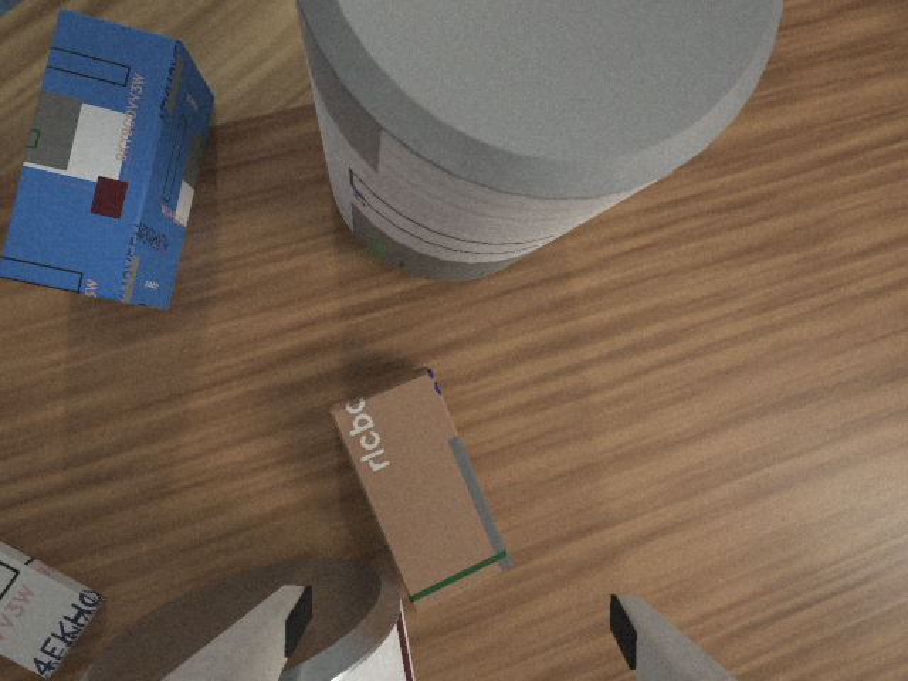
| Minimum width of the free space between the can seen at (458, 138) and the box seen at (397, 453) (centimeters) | 2.7 |
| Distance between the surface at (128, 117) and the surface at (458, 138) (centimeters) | 10.6 |
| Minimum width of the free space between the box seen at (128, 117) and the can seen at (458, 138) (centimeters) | 3.6 |
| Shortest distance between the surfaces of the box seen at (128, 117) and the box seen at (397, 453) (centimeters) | 5.7 |
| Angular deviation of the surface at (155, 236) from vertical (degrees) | 0 |
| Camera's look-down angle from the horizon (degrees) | 81 |
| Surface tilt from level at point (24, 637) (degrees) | 0 |
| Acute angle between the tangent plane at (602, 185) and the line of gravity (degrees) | 45 |
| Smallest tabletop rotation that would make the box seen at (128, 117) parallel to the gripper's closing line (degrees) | 80 |
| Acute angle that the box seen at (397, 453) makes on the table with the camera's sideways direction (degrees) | 67 |
